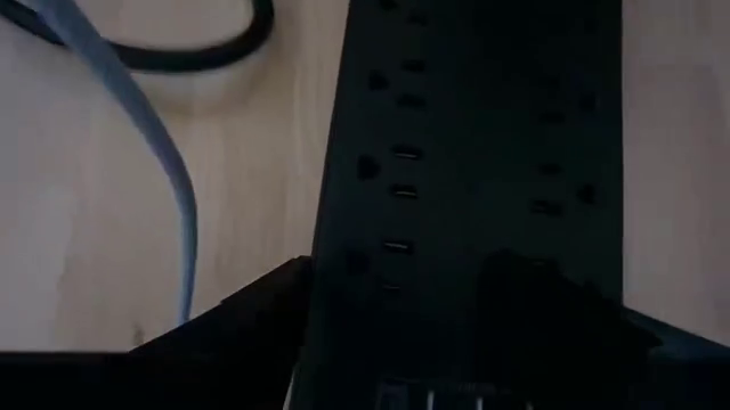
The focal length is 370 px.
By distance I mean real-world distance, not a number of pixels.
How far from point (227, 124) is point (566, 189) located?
11.2 centimetres

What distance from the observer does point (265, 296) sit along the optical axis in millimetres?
78

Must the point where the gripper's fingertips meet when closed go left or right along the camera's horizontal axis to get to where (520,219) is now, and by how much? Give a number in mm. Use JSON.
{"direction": "right", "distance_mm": 37}

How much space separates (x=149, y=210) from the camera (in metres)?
0.121

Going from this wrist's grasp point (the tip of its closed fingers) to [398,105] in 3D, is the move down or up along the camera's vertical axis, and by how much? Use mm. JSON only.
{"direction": "up", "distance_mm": 53}

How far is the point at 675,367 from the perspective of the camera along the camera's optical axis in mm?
51

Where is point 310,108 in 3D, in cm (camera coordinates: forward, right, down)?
(12.5, -1.9, -3.4)

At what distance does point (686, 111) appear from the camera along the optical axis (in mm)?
123

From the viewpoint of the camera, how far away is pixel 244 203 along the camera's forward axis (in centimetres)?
12.1

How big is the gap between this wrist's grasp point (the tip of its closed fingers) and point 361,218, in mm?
21

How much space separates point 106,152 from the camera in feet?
0.405

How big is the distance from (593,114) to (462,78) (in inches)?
1.74

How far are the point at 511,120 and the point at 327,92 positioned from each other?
0.201ft

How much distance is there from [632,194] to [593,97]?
3.4 centimetres

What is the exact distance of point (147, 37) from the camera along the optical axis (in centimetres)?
12.7

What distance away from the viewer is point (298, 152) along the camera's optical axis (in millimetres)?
123

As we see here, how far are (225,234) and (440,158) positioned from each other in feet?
0.241

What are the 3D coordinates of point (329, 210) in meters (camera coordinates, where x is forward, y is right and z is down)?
(0.113, -0.012, 0.001)

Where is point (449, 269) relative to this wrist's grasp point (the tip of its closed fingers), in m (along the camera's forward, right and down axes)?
(0.001, 0.014, -0.001)

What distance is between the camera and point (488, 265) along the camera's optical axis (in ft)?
0.363

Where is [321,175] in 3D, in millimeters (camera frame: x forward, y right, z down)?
(121, -15, -11)

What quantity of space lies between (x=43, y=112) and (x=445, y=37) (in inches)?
5.49
